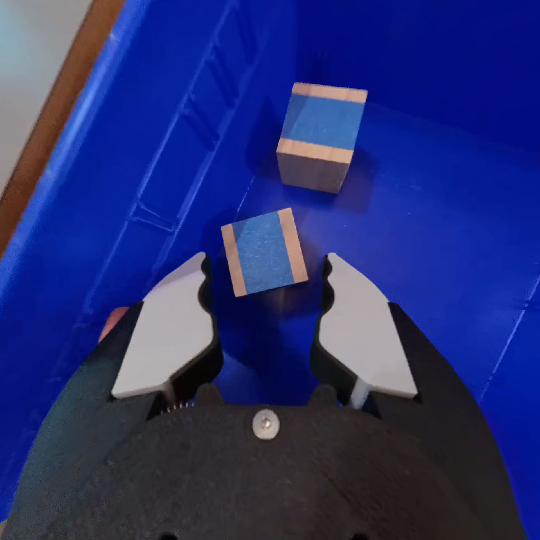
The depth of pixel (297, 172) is 5.3 in.
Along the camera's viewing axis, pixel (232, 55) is 3.9 in out.
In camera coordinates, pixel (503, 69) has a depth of 4.2 in.
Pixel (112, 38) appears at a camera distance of 2.5 in.
